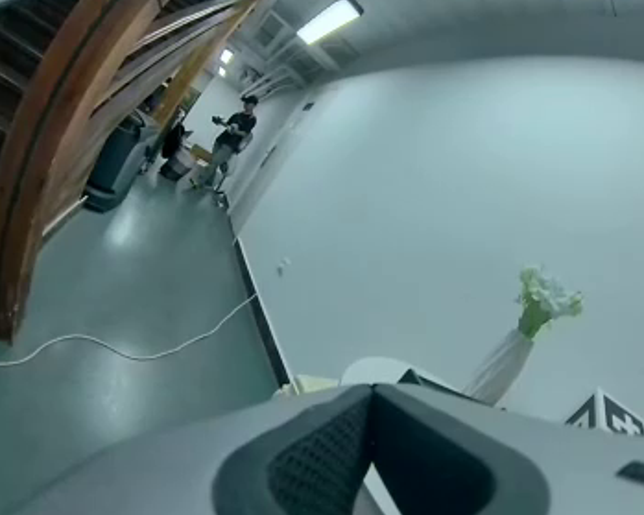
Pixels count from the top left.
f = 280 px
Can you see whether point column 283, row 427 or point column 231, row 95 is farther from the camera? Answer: point column 231, row 95
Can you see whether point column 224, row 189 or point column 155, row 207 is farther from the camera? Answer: point column 224, row 189
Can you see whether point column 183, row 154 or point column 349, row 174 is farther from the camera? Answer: point column 183, row 154
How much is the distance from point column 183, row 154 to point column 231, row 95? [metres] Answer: 1.36 meters
